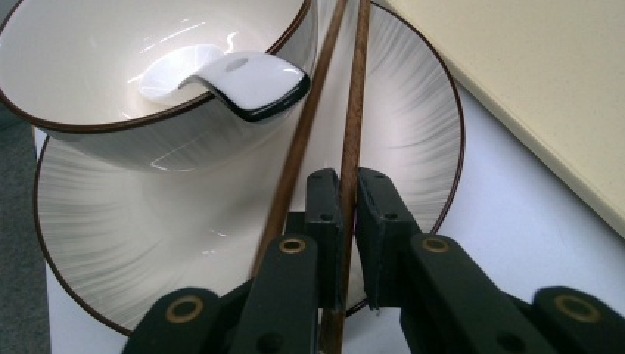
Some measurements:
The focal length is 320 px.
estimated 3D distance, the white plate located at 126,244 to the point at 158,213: 19mm.
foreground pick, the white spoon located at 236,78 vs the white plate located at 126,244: The white spoon.
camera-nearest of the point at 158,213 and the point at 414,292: The point at 414,292.
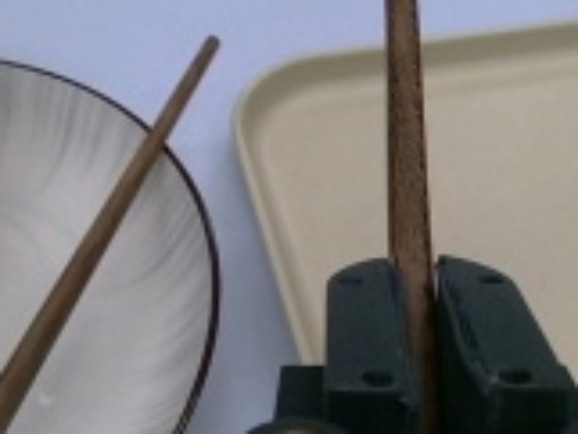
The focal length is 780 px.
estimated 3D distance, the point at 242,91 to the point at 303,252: 62mm.
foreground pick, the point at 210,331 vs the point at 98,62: The point at 210,331.
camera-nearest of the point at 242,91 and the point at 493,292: The point at 493,292.
